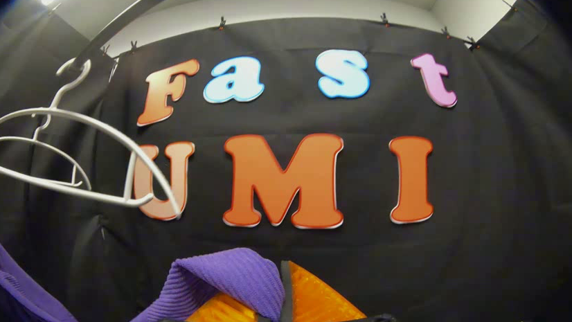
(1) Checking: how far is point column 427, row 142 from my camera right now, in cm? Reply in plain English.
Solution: Maybe 69.2 centimeters.
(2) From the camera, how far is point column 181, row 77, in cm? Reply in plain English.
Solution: That's 85.8 centimeters.
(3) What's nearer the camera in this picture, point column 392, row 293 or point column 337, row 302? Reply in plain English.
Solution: Point column 337, row 302 is the nearer one.
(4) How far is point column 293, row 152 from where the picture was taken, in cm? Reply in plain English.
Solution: 72.6 centimeters, roughly.
